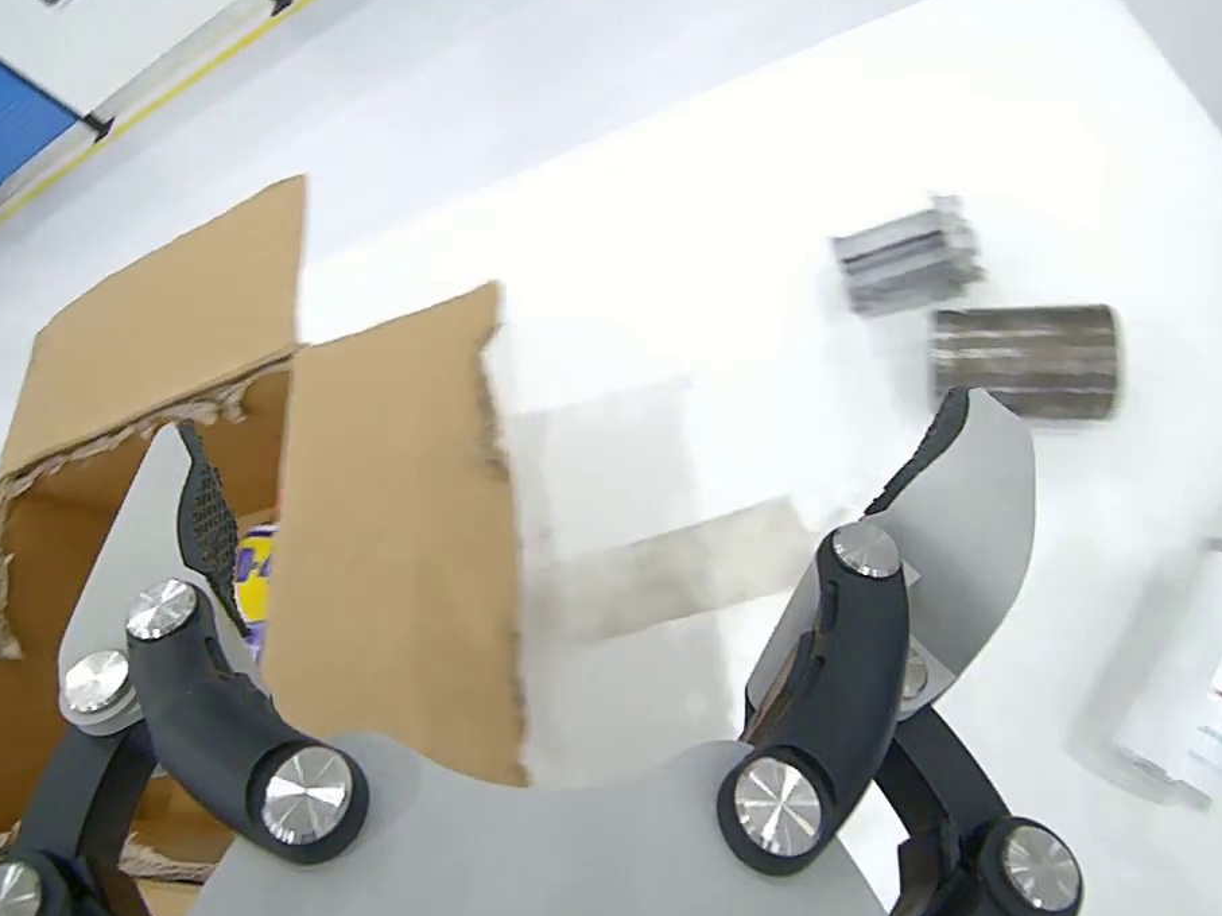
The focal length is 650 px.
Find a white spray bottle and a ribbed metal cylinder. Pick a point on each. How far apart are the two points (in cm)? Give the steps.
White spray bottle: at (1217, 668), depth ≈ 20.7 cm
Ribbed metal cylinder: at (907, 255), depth ≈ 32.0 cm
Difference in the image plane ≈ 17.4 cm
Depth difference = 32.0 - 20.7 = 11.3 cm
Straight-line distance = sqrt(difference in the image plane^2 + depth difference^2) = sqrt(17.4^2 + 11.3^2) = 20.7 cm
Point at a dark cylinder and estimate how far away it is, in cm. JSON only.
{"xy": [1028, 361], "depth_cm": 27.1}
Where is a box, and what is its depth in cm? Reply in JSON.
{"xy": [388, 507], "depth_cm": 26.9}
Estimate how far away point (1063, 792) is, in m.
0.24
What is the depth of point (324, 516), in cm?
28.3
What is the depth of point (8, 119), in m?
3.31
